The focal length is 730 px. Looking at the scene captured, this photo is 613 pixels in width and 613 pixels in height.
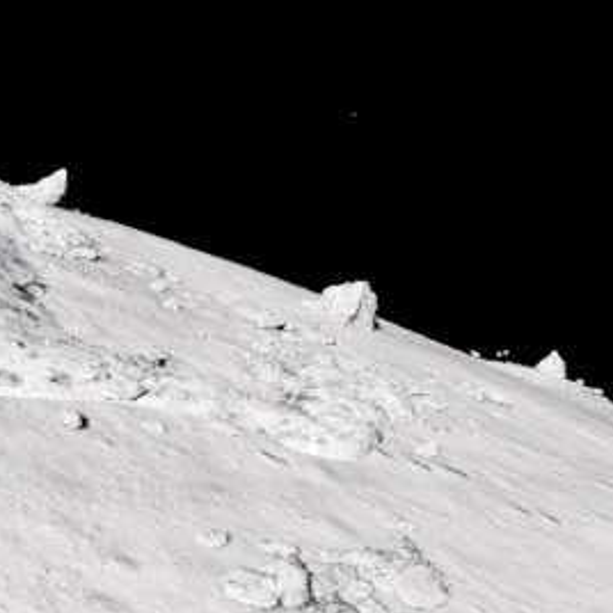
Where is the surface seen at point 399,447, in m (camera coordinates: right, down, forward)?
(2.74, 4.18, 20.94)

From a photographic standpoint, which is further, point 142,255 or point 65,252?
point 142,255

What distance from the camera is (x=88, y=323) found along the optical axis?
75.7ft

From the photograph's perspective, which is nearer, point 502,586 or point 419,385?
point 502,586

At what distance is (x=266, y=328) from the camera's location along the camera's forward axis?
3002 centimetres

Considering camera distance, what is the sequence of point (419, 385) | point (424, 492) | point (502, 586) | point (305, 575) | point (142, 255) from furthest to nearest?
point (142, 255) → point (419, 385) → point (424, 492) → point (502, 586) → point (305, 575)

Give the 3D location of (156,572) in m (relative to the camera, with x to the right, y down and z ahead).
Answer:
(-2.32, 4.33, 11.96)

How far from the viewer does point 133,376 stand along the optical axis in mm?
19241

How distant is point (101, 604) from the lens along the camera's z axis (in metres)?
10.9

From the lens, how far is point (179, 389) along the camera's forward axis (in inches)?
774

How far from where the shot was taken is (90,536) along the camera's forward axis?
12.5 meters

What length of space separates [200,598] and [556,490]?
13.6 metres

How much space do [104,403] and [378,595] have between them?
7.98m

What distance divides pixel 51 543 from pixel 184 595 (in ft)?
7.18

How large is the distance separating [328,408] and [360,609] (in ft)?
28.9

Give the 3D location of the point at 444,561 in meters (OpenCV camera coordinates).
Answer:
(2.95, 5.52, 14.87)

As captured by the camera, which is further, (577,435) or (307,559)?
(577,435)

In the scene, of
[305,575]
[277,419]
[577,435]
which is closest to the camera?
[305,575]

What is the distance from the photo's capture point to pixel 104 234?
41.3m

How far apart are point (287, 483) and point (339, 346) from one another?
1569cm

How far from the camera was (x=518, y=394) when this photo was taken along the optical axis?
35862 millimetres

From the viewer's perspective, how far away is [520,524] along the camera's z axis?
58.7ft

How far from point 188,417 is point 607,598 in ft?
35.6
